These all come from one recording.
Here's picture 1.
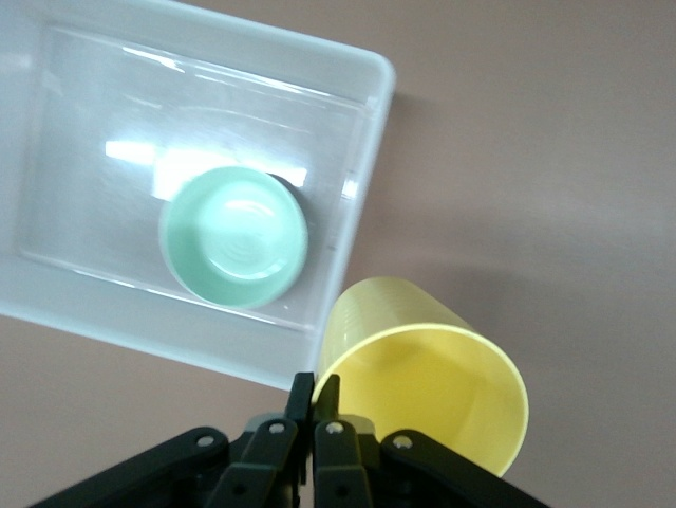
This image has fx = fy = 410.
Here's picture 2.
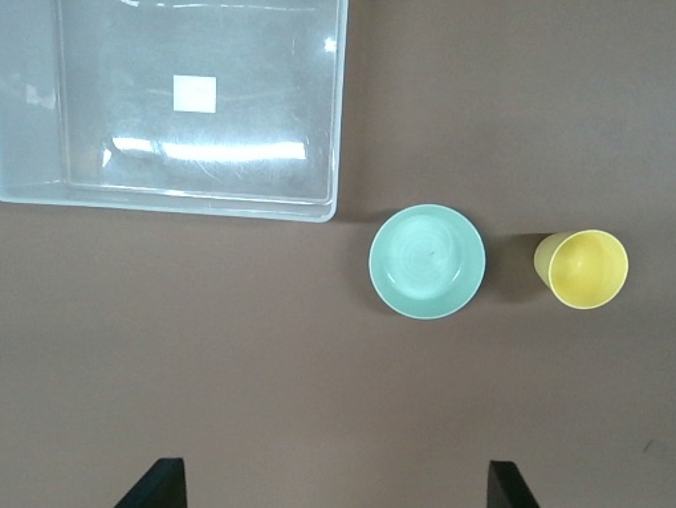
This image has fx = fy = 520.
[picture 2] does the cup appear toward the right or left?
Right.
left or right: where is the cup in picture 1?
Left.
